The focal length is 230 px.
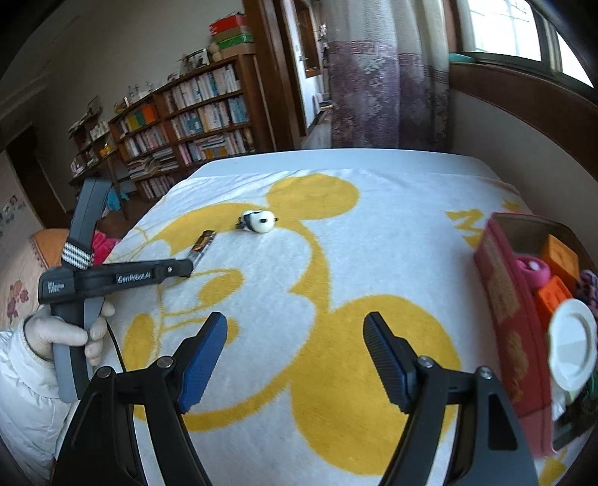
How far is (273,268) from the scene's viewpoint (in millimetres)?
252

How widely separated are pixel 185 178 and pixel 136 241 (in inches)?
69.56

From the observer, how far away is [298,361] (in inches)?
6.72

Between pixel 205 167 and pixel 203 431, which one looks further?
pixel 205 167

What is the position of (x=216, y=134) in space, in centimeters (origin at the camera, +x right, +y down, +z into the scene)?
(-58.7, -91.5, 151.4)

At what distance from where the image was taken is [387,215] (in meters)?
0.287

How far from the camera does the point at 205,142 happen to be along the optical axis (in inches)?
62.16

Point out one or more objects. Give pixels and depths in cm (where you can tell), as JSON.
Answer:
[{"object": "red box", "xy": [504, 299]}, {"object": "white lid", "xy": [572, 343]}, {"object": "bookshelf", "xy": [186, 123], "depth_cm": 147.3}]

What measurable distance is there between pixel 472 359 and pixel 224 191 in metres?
0.458

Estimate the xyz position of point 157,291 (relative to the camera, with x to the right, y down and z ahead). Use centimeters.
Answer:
(-17.1, 4.7, 25.3)

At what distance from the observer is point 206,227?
33.9cm

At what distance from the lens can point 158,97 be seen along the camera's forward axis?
128.0 cm

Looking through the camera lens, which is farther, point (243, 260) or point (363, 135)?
point (363, 135)

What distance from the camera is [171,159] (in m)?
1.721

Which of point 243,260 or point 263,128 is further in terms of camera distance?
point 263,128

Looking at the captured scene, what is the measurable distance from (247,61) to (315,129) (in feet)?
6.731

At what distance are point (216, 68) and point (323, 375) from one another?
5.782ft

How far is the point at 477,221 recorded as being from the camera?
0.249m
